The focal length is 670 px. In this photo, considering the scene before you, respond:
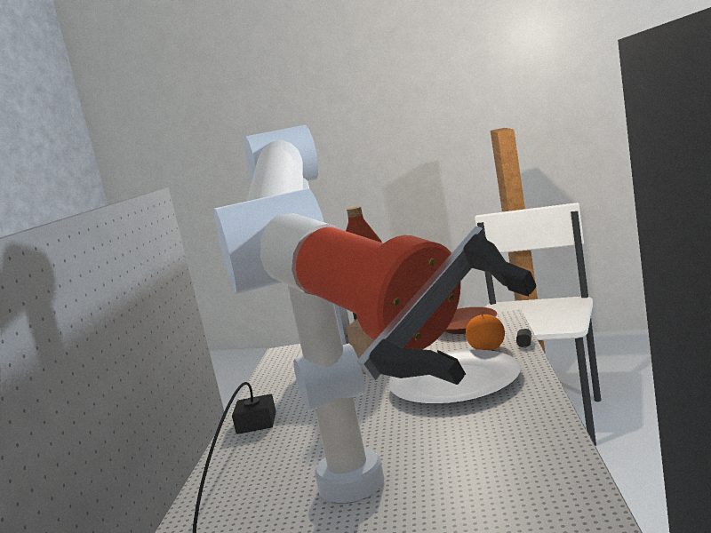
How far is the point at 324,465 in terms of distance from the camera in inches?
36.13

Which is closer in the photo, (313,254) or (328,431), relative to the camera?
(313,254)

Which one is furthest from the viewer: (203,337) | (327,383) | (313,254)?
(203,337)

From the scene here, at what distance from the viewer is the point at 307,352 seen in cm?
86.2

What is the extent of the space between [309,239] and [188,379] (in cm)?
109.4

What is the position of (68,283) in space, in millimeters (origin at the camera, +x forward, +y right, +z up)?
(1066, -455, -27)

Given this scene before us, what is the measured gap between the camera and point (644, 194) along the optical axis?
1.390 metres

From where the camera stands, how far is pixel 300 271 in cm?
46.8

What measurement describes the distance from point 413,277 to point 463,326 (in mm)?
1099

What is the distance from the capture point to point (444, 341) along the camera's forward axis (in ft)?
4.641

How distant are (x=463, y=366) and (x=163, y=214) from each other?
0.736m

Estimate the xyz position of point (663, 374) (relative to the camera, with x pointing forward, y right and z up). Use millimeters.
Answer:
(1469, 673, -236)

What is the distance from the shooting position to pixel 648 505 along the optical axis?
209.9 centimetres

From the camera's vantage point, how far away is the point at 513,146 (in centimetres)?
277.2

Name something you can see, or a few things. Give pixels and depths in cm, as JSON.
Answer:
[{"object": "plate", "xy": [475, 385], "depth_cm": 115.9}, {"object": "charger", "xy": [523, 338], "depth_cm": 129.3}]

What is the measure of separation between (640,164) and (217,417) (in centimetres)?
110.3

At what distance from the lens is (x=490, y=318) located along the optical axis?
51.00 inches

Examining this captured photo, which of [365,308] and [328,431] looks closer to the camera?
[365,308]
